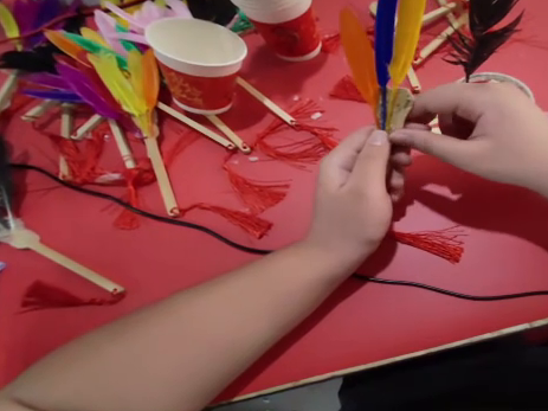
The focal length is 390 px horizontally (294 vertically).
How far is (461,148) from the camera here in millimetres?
241

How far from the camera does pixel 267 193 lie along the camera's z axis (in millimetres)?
396

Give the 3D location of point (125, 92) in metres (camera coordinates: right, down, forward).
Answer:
(-0.134, -0.144, 0.461)

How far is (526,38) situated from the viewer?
0.365 m

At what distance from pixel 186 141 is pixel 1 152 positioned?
0.169 m

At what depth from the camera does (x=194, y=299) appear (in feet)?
0.947

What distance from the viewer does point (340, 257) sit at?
10.77 inches

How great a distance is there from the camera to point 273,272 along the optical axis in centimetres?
27.7

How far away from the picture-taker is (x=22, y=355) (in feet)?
1.392

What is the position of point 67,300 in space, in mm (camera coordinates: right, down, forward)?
(-176, 117, 424)

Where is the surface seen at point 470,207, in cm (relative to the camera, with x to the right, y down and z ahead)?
(17.5, 0.0, 32.1)

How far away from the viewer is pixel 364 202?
0.844 ft

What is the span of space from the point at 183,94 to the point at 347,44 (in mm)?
202

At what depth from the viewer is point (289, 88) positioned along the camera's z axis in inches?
17.37

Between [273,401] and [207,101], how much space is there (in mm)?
954

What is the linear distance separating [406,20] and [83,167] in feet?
1.206
